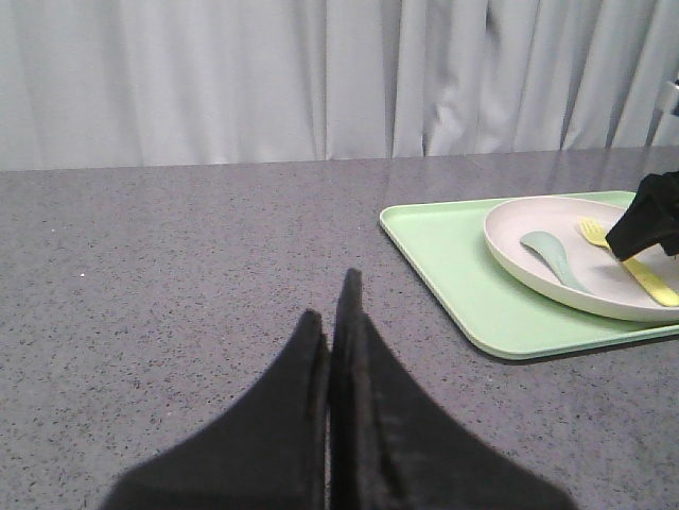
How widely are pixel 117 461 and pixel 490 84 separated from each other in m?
0.741

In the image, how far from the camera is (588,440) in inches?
13.33

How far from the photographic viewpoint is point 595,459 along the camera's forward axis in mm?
325

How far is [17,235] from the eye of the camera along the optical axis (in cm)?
53.6

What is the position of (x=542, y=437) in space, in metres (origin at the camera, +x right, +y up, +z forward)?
(0.131, -0.133, 0.338)

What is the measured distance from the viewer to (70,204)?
609mm

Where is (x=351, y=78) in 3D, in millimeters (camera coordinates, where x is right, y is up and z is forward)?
(16, 221, 753)

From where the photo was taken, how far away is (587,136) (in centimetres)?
91.6

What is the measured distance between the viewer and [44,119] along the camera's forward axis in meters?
0.669

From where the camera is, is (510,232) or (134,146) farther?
(134,146)

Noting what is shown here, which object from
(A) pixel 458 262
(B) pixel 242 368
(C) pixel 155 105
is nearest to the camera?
(B) pixel 242 368

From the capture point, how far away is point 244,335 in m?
0.413

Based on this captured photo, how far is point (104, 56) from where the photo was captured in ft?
2.155

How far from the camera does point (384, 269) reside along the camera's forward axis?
1.691 feet

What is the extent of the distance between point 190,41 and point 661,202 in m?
0.566

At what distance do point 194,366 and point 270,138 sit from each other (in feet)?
1.497

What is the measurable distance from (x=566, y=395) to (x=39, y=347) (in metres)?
0.384

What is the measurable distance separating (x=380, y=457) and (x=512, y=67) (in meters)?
0.844

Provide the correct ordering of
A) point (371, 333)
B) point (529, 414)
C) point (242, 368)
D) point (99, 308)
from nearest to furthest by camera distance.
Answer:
point (371, 333), point (529, 414), point (242, 368), point (99, 308)

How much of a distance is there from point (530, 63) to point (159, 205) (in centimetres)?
60.1

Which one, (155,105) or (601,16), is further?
(601,16)

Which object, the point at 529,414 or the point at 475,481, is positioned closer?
the point at 475,481

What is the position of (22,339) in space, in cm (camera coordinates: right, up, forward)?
(-23.9, -8.1, 39.5)
